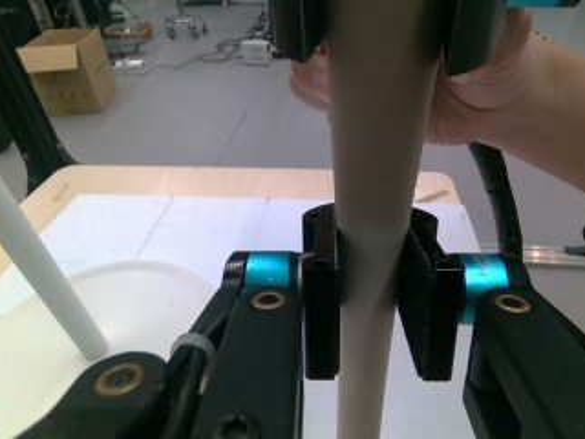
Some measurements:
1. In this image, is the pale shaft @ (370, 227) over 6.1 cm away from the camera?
yes
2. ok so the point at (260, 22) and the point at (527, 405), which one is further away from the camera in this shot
I think the point at (260, 22).
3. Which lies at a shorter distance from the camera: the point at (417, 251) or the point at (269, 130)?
The point at (417, 251) is in front.
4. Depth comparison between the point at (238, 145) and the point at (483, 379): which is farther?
The point at (238, 145) lies farther out.
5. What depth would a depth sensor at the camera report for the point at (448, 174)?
Maybe 171.6 cm.
